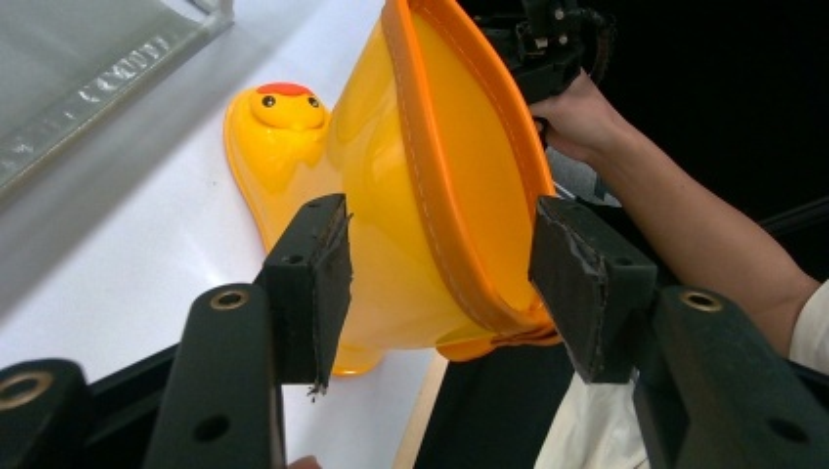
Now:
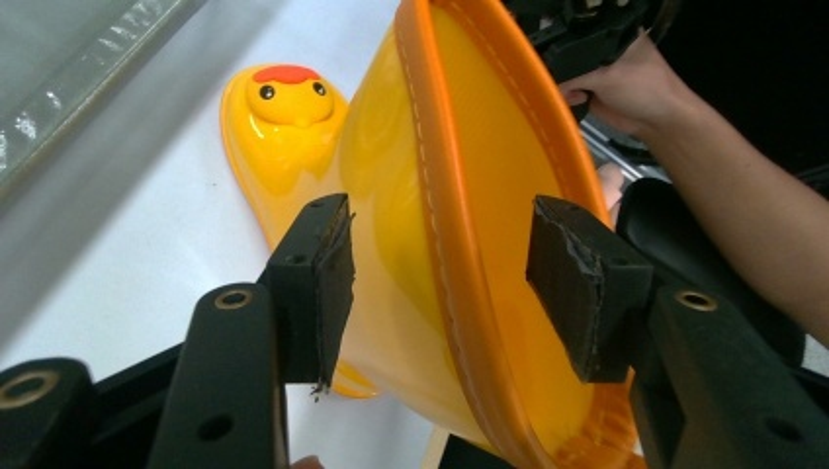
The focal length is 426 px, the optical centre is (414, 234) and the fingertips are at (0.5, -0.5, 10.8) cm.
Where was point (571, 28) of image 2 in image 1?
[525, 63]
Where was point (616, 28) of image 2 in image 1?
[560, 63]
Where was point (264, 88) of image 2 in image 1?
[266, 98]
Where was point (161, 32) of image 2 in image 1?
[176, 57]
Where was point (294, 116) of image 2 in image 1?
[291, 121]
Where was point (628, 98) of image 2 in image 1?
[576, 125]
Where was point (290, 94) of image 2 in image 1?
[288, 104]
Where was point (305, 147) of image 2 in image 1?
[301, 149]
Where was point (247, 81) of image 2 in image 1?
[250, 94]
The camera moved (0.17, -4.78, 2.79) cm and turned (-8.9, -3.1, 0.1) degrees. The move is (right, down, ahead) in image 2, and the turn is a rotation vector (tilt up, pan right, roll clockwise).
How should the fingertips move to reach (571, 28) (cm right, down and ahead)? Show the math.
Match in image 1: (525, 63)
Lens distortion: small
Without the rotation = (525, 63) rotated by (8.9, 3.1, -0.1) degrees = (560, -24)
Shift in y = -24 - 28 = -52 px
Pixels from centre = -24 - 234 = -258 px
Depth = (focal length * move down - pixels from centre * move ahead) / shift = (426 * (-4.78) - (-258) * 2.79) / (-52) = (-2036.28 - (-719.82)) / (-52) = -1316.46 / (-52) = 25.3 cm
Right of the camera ~ 9.5 cm
Down from the camera ~ -12.4 cm
Offset = (right, down, depth) - fingertips = (9.5, -12.4, 25.3) - (0.5, -0.5, 10.8) = (9.0, -11.9, 14.5) cm
Would closing now pinch that exact spot? no
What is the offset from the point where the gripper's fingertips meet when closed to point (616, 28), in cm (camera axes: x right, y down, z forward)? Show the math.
Match in image 1: (560, 63)
Lens distortion: small
Without the rotation = (560, 63) rotated by (8.9, 3.1, -0.1) degrees = (599, -25)
Shift in y = -25 - 28 = -53 px
Pixels from centre = -25 - 234 = -259 px
Depth = (focal length * move down - pixels from centre * move ahead) / shift = (426 * (-4.78) - (-259) * 2.79) / (-53) = (-2036.28 - (-722.61)) / (-53) = -1313.67 / (-53) = 24.8 cm
Right of the camera ~ 11.9 cm
Down from the camera ~ -12.2 cm
Offset = (right, down, depth) - fingertips = (11.9, -12.2, 24.8) - (0.5, -0.5, 10.8) = (11.4, -11.7, 14.0) cm
Would closing now pinch that exact spot? no
